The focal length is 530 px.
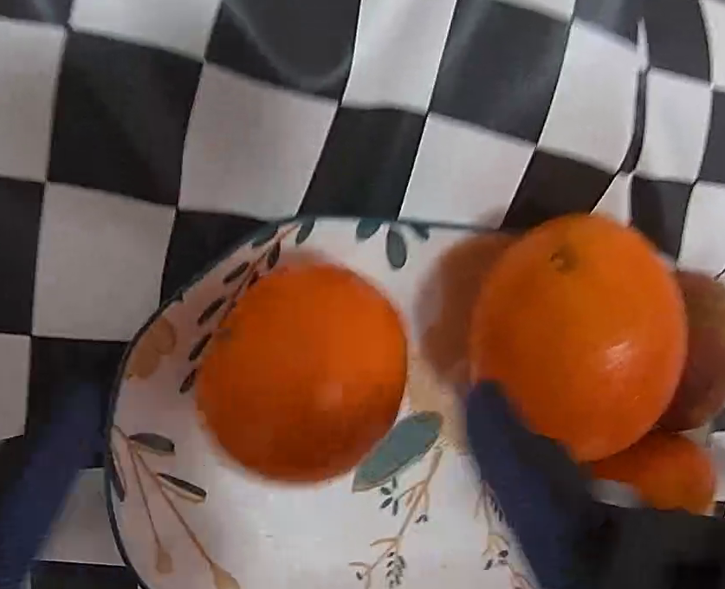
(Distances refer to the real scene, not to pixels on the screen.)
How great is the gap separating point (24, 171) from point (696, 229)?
268mm

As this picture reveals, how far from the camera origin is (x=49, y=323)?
0.130 metres

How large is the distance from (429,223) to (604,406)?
0.266 feet

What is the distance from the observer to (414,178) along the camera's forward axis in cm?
16.8

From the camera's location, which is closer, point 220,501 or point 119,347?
point 119,347

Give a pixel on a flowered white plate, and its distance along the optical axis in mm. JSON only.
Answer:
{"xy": [291, 566], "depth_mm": 173}

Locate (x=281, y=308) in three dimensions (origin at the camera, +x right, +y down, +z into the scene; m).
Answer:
(-0.021, 0.004, 0.138)

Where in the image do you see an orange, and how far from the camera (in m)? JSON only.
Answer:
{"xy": [303, 372], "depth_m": 0.132}

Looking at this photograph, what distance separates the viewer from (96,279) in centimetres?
13.6

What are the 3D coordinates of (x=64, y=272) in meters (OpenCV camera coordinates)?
(-0.081, -0.005, 0.130)

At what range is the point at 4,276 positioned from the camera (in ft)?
0.393

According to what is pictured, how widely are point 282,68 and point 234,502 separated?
138 millimetres

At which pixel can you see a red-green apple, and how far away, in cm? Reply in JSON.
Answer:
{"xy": [706, 351], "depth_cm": 17.4}

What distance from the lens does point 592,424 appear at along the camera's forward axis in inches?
5.86

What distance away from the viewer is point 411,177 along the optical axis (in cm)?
16.8

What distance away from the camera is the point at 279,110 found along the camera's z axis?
5.38 inches

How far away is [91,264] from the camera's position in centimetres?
13.4

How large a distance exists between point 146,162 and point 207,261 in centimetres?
3.5

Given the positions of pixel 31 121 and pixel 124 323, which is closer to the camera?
pixel 31 121

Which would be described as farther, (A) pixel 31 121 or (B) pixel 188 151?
(B) pixel 188 151
